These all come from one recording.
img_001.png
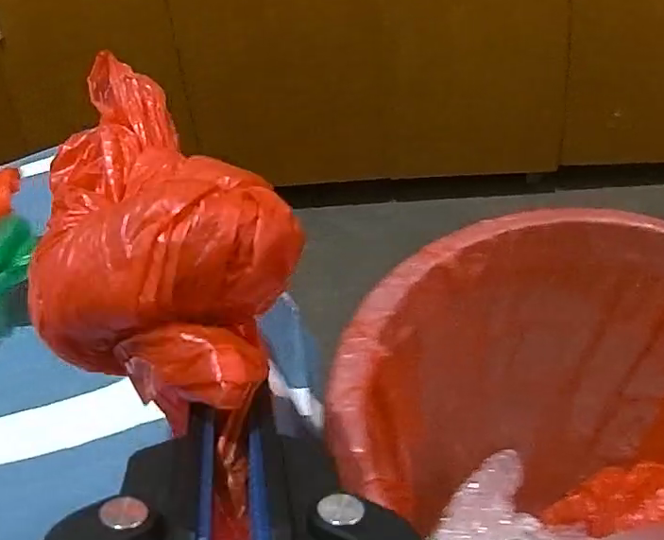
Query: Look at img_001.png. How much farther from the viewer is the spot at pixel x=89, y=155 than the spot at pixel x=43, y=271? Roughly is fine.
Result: Approximately 1 inch
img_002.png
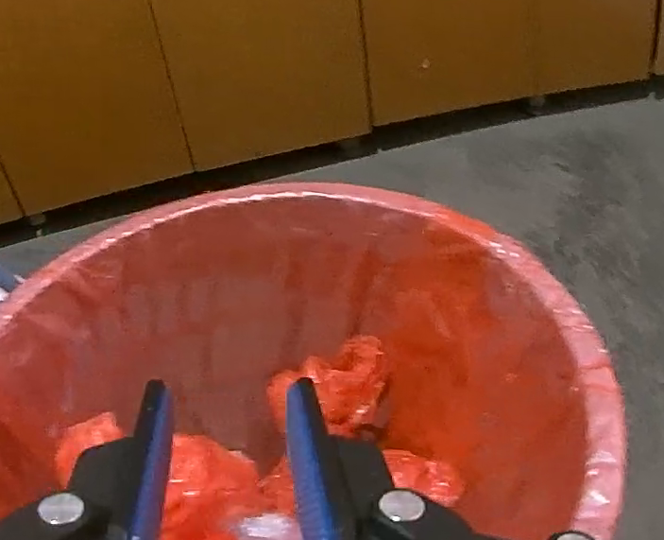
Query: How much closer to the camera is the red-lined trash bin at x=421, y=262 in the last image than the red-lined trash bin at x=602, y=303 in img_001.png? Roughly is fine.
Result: 2 inches
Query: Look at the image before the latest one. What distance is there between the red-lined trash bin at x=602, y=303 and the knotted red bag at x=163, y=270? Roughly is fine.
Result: Approximately 13 inches
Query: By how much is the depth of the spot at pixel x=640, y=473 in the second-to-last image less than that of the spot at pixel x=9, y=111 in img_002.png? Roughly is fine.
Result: 24 inches
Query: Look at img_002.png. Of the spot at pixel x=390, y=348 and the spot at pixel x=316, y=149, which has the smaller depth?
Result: The spot at pixel x=390, y=348
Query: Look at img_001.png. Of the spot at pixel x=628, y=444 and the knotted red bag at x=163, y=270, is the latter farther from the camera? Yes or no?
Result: No
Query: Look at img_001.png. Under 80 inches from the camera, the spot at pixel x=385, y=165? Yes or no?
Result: Yes
